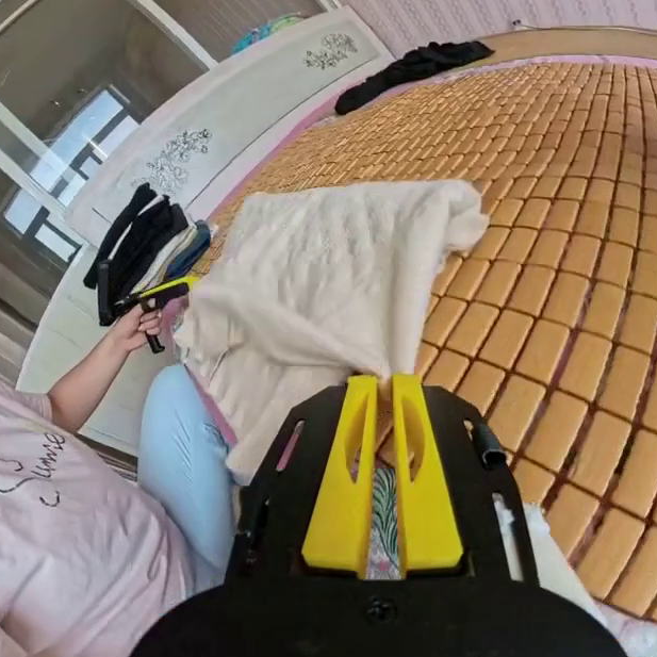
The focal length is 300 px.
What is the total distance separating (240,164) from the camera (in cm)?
133.0

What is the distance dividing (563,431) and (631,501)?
0.052 metres

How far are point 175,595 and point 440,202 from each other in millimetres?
559

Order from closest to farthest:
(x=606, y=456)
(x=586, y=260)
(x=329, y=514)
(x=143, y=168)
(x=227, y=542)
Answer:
(x=329, y=514)
(x=606, y=456)
(x=586, y=260)
(x=227, y=542)
(x=143, y=168)

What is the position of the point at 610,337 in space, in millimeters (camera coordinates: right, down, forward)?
(162, -2, 125)

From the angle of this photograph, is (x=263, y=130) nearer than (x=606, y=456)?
No

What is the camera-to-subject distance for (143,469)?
0.514 m

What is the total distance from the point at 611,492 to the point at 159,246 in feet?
3.373

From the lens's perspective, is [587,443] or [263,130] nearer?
[587,443]

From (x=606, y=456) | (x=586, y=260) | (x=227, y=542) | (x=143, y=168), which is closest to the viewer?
(x=606, y=456)

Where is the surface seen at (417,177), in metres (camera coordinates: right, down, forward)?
(0.118, -0.218, 0.390)

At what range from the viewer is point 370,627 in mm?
33

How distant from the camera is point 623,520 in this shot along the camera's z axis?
0.242 ft

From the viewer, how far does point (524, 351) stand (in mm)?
156

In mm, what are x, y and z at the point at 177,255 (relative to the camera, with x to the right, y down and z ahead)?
(-469, -235, 877)

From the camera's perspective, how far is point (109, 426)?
1411 mm

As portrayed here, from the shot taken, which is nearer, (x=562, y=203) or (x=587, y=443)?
(x=587, y=443)

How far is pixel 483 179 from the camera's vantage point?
0.290 meters

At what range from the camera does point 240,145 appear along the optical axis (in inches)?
51.32

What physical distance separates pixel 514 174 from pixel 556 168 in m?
0.046

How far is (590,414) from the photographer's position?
4.43 inches

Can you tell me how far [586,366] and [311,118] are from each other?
65.70 inches

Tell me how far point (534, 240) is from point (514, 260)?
0.089 ft
